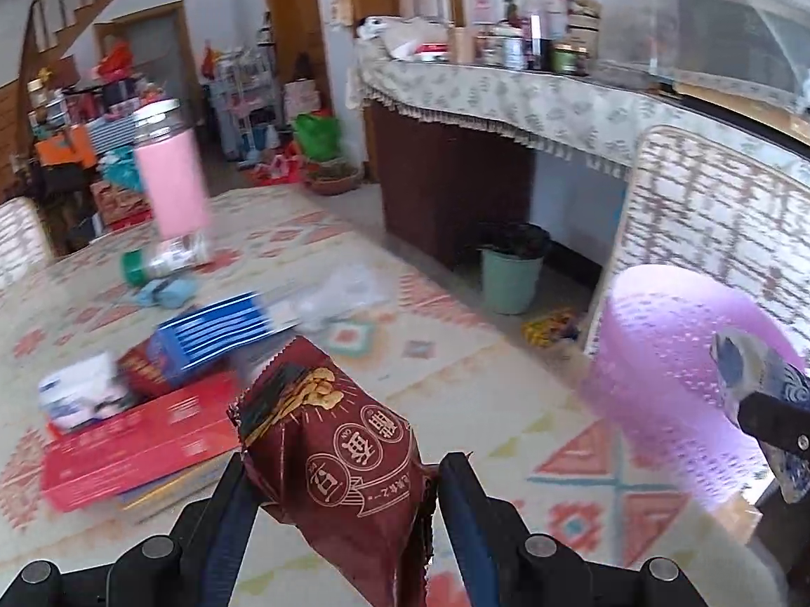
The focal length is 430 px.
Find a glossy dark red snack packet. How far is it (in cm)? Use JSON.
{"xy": [346, 474], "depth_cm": 9.9}
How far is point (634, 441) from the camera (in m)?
0.223
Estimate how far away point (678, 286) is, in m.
0.334
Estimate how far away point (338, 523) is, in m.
0.099
